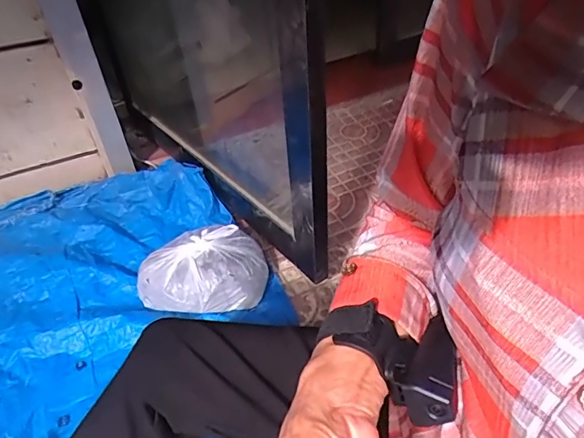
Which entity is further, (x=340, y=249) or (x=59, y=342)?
(x=340, y=249)

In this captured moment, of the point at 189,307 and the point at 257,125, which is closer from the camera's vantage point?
the point at 189,307

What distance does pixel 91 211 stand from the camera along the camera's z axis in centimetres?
122.8

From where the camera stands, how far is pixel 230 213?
3.929 feet

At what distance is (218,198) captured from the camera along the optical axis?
46.34 inches

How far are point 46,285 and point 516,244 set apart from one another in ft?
3.515

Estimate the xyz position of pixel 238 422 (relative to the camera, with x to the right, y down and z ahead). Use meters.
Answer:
(-0.059, 0.223, 0.500)

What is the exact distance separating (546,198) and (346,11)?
1.706 meters

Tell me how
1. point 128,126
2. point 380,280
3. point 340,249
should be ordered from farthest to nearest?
point 128,126
point 340,249
point 380,280

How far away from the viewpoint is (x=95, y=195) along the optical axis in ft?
4.100

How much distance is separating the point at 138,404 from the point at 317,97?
1.605 ft

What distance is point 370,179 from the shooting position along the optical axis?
1.341 meters

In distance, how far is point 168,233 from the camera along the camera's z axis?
3.936ft

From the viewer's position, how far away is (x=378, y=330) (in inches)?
11.99

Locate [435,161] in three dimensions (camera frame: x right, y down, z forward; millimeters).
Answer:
(99, -40, 314)

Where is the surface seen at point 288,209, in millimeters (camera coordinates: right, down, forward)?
(-9, -23, 1110)

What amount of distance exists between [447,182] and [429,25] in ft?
0.352

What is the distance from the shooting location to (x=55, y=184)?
50.44 inches

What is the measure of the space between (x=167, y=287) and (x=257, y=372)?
0.485 metres

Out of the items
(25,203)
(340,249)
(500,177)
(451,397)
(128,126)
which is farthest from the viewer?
(128,126)

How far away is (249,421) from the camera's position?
19.59 inches

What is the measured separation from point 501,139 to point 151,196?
114.9 cm

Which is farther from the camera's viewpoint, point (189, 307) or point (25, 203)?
point (25, 203)
